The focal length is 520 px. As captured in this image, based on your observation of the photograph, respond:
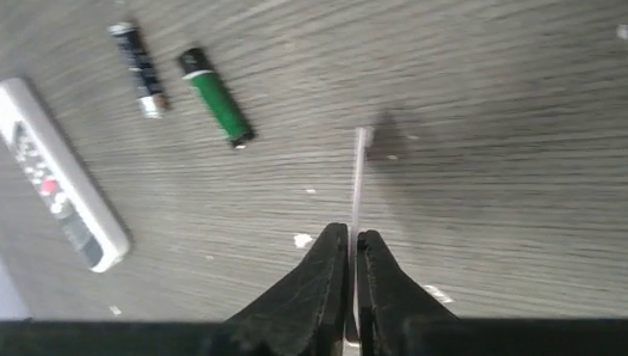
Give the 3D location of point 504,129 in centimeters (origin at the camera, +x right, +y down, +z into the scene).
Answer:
(5.1, -1.3, 13.3)

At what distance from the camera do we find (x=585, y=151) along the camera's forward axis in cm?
12.1

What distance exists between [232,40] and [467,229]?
109 millimetres

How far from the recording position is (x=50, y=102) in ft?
1.11

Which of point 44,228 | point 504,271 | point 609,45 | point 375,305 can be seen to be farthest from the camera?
point 44,228

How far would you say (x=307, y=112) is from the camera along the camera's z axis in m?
0.18

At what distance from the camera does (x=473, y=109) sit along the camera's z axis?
13.7 cm

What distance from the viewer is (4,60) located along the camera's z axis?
35.9 centimetres

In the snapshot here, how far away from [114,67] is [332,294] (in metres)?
0.21

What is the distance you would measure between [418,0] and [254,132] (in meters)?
0.09

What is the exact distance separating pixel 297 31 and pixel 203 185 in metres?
0.11

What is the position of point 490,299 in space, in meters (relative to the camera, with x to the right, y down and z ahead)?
(0.057, 0.039, 0.160)

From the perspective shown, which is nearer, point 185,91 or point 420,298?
point 420,298

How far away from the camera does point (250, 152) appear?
216mm

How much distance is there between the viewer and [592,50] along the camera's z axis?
0.364ft

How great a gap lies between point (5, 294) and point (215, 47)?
69.2 centimetres

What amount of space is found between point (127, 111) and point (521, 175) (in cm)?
20.8

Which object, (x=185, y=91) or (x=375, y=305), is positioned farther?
(x=185, y=91)

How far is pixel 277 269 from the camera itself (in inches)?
9.40

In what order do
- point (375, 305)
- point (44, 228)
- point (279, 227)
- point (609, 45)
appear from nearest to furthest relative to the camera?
point (375, 305) → point (609, 45) → point (279, 227) → point (44, 228)

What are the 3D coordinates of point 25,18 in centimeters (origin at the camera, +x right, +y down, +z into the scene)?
(-16.4, -9.1, 31.0)

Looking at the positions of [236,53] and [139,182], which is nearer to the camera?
[236,53]

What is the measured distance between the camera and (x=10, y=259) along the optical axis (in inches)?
24.22
